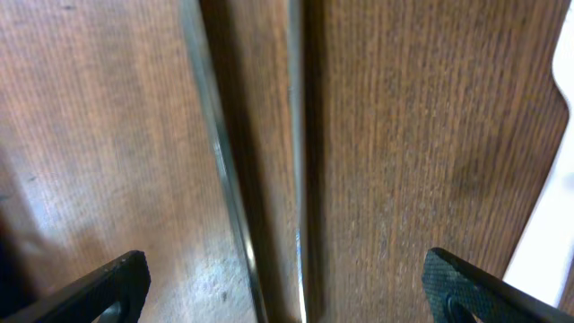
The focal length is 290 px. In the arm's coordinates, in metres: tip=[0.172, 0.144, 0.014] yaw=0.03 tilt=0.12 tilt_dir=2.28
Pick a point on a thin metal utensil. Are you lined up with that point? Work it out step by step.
Thin metal utensil: pixel (192, 21)
Where the gripper would land: (290, 219)
Gap right in the picture ~ -0.033 m
Gap up in the picture ~ 0.074 m
Picture right, in the arm's axes = (cos(yaw), sin(yaw)) = (cos(0.03), sin(0.03)) = (1.000, 0.030)
Picture up, in the arm's axes = (-sin(yaw), cos(yaw)) = (-0.030, 1.000)
Move = gap right * picture right + gap up * picture up = -0.033 * (1.000, 0.030) + 0.074 * (-0.030, 1.000) = (-0.035, 0.073) m
Goal = tip + move = (0.172, 0.144) + (-0.035, 0.073) = (0.137, 0.217) m
Distance to move = sqrt((-0.035)**2 + 0.073**2) = 0.081 m
Lined up (within 0.02 m)? 0.081 >= 0.02, so no
